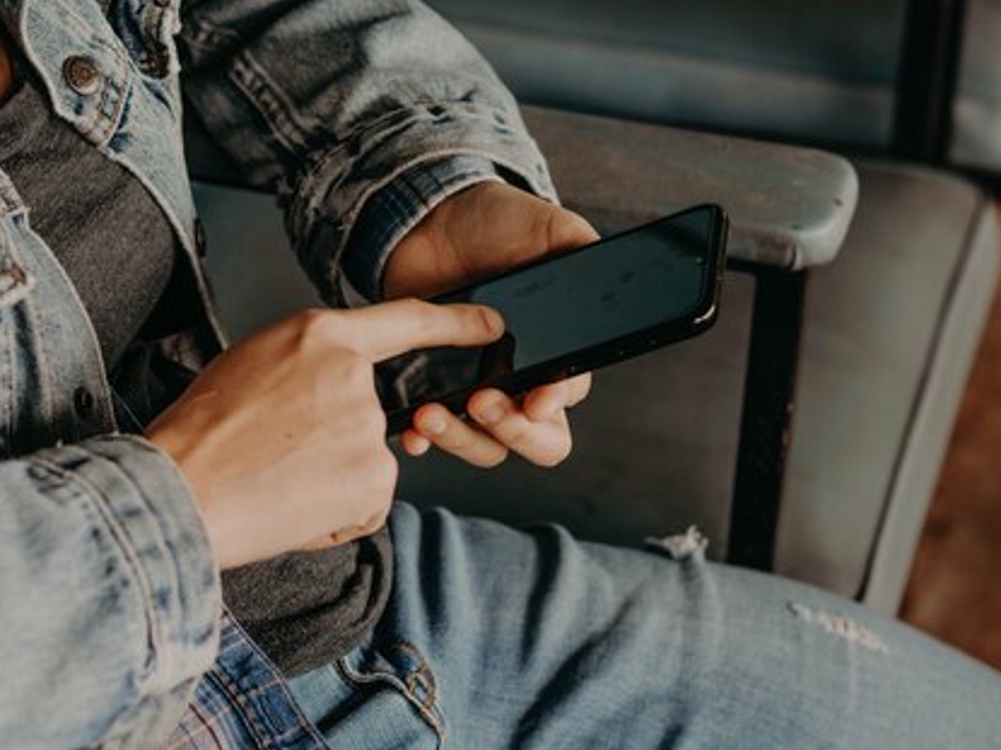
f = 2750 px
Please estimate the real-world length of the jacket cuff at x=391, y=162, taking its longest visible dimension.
approximately 11.6 centimeters

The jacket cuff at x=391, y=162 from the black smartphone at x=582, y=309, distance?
approximately 15.2 centimeters

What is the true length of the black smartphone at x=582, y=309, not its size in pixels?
approximately 15.7 centimeters

